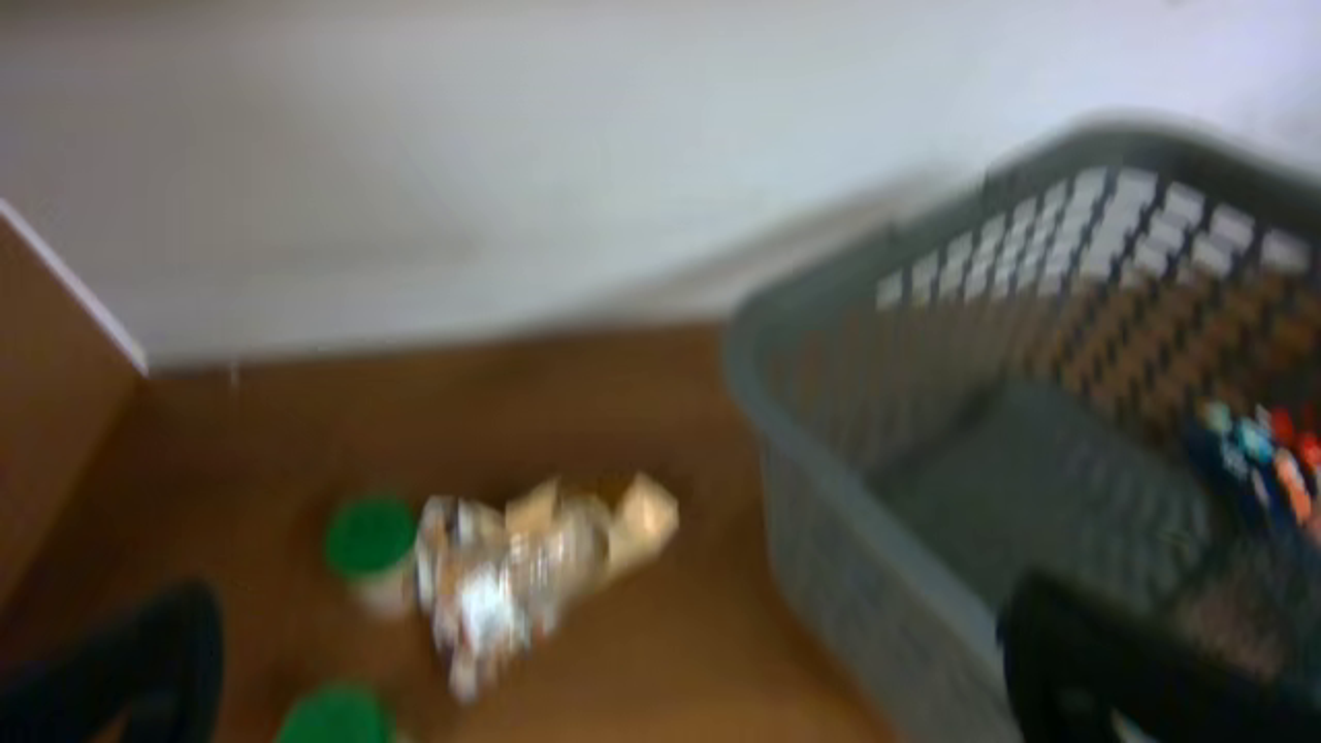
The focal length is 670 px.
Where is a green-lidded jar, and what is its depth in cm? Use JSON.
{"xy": [374, 525], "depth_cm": 52.6}
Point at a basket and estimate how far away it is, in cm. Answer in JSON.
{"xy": [975, 370], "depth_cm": 66.6}
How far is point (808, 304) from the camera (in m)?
0.400
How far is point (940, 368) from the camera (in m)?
0.668
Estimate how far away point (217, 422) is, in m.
0.708
